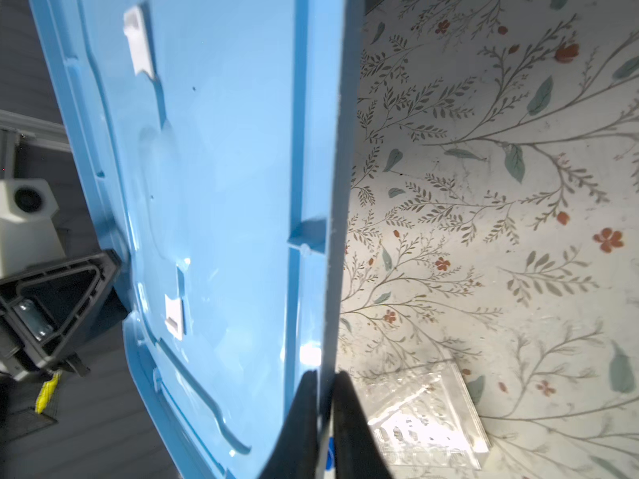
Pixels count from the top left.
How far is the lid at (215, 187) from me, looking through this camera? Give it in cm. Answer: 11.7 centimetres.
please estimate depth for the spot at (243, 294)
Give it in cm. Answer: 12.7 centimetres.
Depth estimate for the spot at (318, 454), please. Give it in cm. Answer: 7.3 centimetres.
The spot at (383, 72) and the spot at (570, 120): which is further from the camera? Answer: The spot at (383, 72).
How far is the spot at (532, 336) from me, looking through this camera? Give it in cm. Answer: 23.2 centimetres.
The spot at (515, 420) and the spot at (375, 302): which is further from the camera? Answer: The spot at (375, 302).
